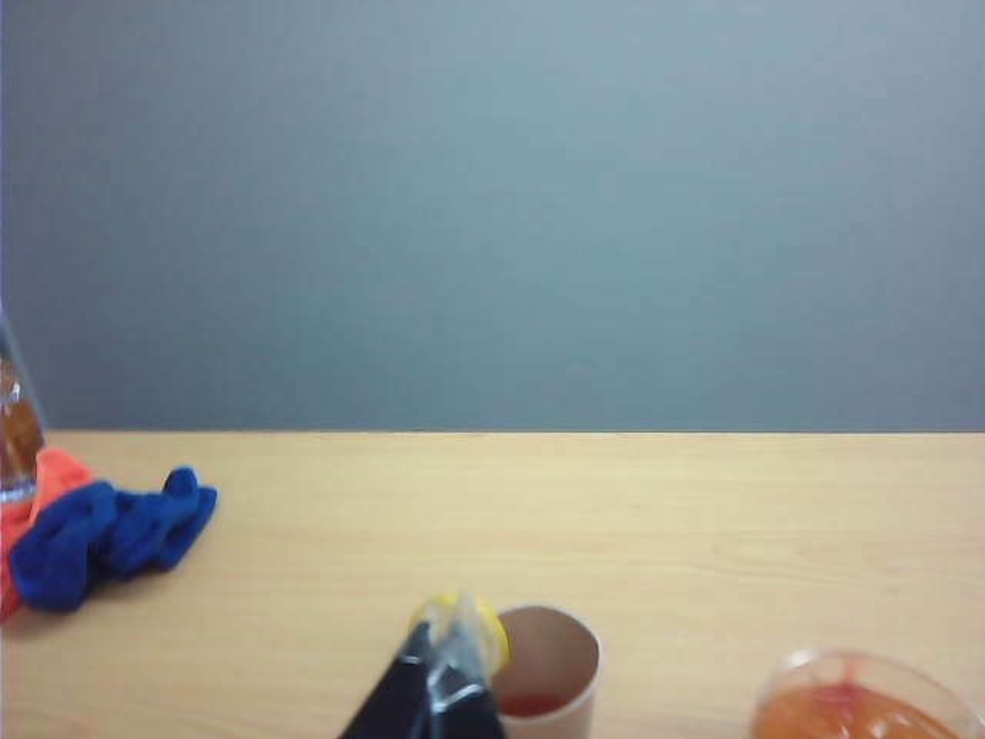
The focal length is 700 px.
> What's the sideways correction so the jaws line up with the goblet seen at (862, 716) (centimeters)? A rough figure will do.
Right 12 centimeters
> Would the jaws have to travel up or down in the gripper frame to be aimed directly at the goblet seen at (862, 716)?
Down
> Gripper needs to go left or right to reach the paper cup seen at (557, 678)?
Right
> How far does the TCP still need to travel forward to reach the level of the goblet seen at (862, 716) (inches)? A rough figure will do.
3 inches
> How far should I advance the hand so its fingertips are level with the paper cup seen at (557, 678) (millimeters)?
195 millimeters
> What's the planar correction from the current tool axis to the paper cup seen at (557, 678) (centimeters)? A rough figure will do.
Right 4 centimeters / down 26 centimeters
